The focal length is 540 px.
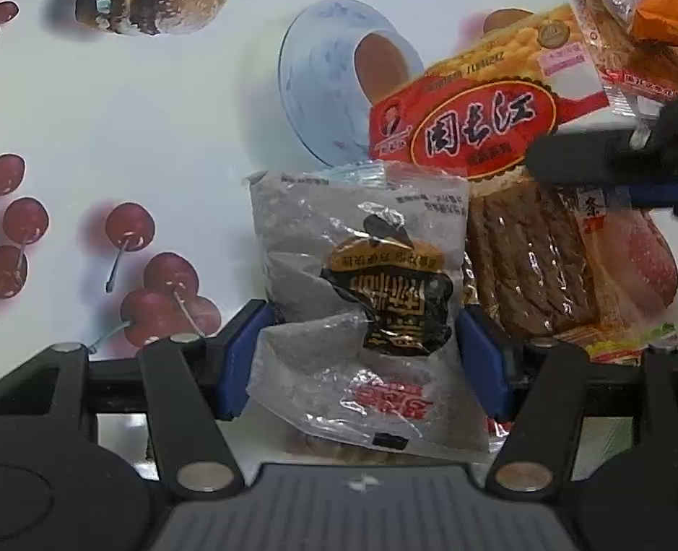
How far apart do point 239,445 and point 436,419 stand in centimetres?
5.4

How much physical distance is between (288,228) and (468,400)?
7.0 cm

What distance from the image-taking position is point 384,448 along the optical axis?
0.463 ft

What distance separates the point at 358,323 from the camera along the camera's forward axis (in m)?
0.144

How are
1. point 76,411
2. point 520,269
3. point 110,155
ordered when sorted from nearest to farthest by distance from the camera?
point 76,411
point 520,269
point 110,155

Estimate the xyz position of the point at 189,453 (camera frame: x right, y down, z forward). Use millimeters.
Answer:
(-21, 25, 70)

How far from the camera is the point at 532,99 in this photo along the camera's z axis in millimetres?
163

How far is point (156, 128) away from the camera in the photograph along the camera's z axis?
200mm

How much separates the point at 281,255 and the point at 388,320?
0.114 feet

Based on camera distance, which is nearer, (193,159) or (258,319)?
(258,319)

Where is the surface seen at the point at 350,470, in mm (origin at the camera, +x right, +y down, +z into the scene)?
(1, 25, 67)

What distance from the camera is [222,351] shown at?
0.374 ft

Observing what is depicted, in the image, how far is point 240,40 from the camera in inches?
9.16

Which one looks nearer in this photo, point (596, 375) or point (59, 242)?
point (596, 375)

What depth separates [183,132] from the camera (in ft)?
0.660

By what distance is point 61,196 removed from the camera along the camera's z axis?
177mm

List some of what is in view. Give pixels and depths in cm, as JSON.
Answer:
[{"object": "grey snack packet", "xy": [367, 258], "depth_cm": 14.9}, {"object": "fruit-print tablecloth", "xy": [151, 114], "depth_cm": 20.3}]
